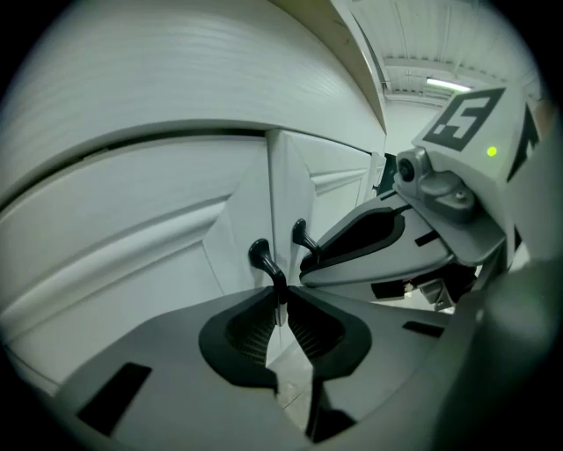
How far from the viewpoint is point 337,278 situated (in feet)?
0.27

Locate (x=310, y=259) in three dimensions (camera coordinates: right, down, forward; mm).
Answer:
(27, 33, 121)

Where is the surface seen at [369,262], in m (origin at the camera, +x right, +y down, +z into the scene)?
(0.055, 0.024, 0.073)

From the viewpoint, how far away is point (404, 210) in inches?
3.24

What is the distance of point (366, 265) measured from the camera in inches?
2.90

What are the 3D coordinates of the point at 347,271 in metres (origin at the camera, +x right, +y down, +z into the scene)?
(0.043, 0.031, 0.080)

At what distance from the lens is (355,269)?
3.02 inches

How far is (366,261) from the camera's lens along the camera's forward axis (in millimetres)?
75

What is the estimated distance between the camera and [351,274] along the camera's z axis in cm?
7.6

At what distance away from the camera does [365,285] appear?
0.229 feet

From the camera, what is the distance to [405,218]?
0.252 ft

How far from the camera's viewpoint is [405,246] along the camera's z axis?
6.4 centimetres
